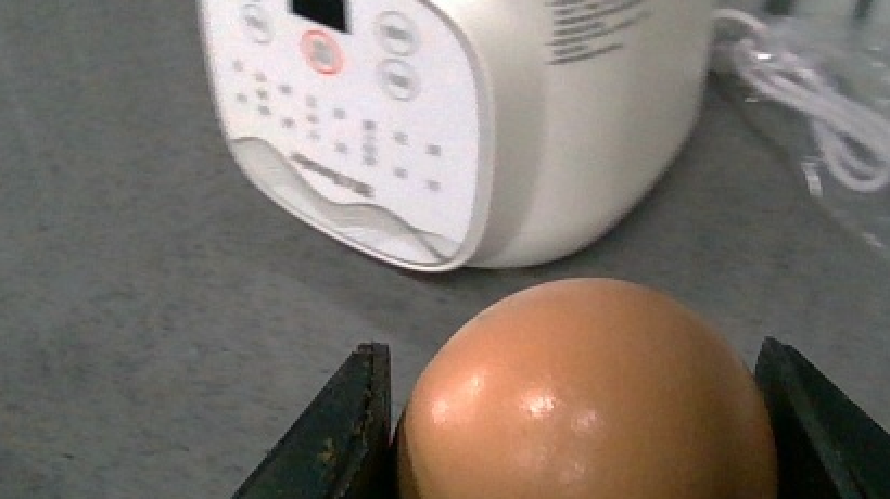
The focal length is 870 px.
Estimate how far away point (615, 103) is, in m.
0.338
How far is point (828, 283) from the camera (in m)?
0.405
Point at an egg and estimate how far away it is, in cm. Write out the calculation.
Pixel: (582, 448)
Edges: (398, 484), (776, 484)
Apparent size = 776 - 398 = 378 px
Real size ≈ 3.7 cm
Depth = focal length * real size / apparent size = 870 * 3.7 / 378 = 8.5 cm
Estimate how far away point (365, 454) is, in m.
0.078
